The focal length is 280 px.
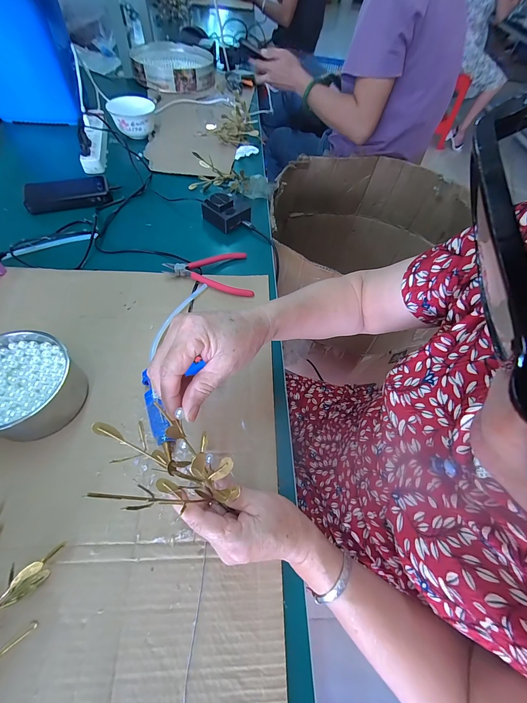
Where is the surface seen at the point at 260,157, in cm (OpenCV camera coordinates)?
(-0.8, -53.4, 76.0)

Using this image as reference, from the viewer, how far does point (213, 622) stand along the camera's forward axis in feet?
0.86

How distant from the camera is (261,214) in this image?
0.60m

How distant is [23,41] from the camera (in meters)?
0.66

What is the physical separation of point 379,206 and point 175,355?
1.02 metres

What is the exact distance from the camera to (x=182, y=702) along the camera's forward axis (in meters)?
0.23

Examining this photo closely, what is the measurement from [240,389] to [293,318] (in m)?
0.14

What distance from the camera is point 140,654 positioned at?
0.808 feet

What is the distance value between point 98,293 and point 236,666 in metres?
0.50

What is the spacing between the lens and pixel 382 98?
0.78m

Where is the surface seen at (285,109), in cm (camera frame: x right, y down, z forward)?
(9.4, -103.4, 118.2)

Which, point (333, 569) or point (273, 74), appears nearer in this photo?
point (333, 569)

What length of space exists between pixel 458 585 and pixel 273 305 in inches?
10.41

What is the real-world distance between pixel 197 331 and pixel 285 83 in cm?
107.2

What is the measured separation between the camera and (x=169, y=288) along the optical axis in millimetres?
467

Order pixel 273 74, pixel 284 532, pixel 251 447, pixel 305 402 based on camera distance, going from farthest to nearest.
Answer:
pixel 273 74 → pixel 305 402 → pixel 251 447 → pixel 284 532

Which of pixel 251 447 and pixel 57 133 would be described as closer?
pixel 251 447

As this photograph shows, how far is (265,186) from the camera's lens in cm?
64.8

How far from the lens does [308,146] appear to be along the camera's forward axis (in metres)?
1.08

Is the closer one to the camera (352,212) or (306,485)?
(306,485)

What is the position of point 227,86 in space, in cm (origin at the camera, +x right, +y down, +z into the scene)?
(-13.8, -102.5, 106.9)

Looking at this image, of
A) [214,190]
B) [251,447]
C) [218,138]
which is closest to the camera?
[251,447]

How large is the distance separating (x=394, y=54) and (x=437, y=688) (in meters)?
1.12
